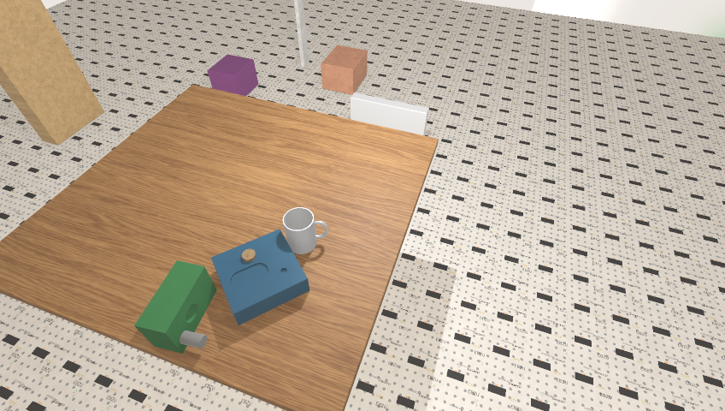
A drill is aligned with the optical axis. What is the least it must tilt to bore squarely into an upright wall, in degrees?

48

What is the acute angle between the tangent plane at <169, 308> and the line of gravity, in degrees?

90

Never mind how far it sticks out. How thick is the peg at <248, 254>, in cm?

3.5

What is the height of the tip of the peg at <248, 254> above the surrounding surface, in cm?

1.0

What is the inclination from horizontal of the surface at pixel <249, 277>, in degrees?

1

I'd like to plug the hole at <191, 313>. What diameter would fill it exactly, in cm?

4.5

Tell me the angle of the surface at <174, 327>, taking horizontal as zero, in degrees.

89

